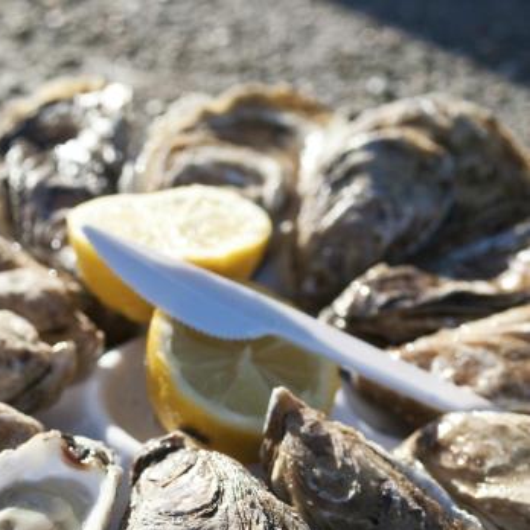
How far off is the white plastic knife from whoever took this picture? Tell me briefly. Approximately 21.1in.
How far off is the halved lemon at (171, 233) from whoever took this picture? Tell me briefly. Approximately 22.4in.
How far off is the spot at (364, 232) from whoever took this picture? Tell me briefly. Approximately 23.4in.
How far off is the spot at (364, 306) from whoever took this picture? Tell me briefly. Approximately 22.2in.
How far off is the spot at (389, 217) from whoever took this picture? Tell me briefly. Approximately 23.5in.
How far off is the spot at (506, 250) from whoever took this picture? Tell me briefly. Approximately 23.4in.
Determine the distance from the white plastic knife at (265, 317) to the halved lemon at (171, 233). Tell me briefly. Best guess: 2.0in.
